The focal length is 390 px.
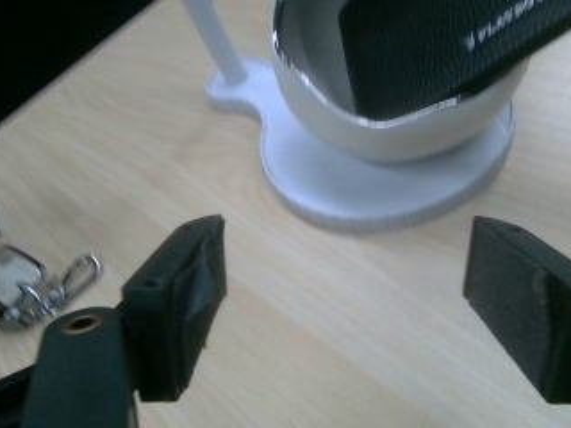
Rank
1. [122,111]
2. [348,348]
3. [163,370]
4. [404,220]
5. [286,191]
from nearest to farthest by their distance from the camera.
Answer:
[163,370], [348,348], [404,220], [286,191], [122,111]

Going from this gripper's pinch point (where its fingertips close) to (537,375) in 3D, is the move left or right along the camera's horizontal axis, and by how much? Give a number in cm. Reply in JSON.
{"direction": "right", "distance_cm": 3.3}

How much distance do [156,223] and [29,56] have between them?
584 mm

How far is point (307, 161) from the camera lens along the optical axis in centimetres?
25.6

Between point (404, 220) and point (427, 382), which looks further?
point (404, 220)

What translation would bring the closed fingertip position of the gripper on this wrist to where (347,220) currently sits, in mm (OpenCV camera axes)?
(20, -3, 113)

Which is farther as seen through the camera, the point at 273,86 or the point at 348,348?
the point at 273,86

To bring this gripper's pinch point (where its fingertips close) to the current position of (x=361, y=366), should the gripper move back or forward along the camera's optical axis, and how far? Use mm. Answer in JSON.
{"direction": "forward", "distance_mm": 75}

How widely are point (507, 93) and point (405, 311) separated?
11.7cm

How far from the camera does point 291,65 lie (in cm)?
19.6

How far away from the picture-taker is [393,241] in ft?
0.715

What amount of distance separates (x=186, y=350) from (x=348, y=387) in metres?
0.131

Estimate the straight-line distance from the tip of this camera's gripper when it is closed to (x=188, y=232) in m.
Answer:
0.044

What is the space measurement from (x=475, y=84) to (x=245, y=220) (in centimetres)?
16.1

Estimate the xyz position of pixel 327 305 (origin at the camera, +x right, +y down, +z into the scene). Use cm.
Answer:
(2.3, 5.0, 21.0)

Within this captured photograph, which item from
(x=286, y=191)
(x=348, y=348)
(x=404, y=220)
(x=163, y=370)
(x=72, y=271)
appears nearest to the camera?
(x=163, y=370)

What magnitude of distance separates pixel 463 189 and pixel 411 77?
69 millimetres

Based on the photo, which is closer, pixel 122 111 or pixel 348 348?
pixel 348 348

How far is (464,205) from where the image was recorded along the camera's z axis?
0.707ft

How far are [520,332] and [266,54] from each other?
0.354m

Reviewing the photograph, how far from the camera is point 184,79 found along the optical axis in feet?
1.311

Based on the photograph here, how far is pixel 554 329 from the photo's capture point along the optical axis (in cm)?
6.8

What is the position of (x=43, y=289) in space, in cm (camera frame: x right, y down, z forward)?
(-17.1, 5.4, 28.4)

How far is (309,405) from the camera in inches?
7.26

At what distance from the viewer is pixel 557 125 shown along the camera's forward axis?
0.741ft

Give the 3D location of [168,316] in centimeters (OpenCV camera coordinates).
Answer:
(-2.0, 1.8, 6.8)

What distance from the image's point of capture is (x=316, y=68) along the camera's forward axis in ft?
0.726
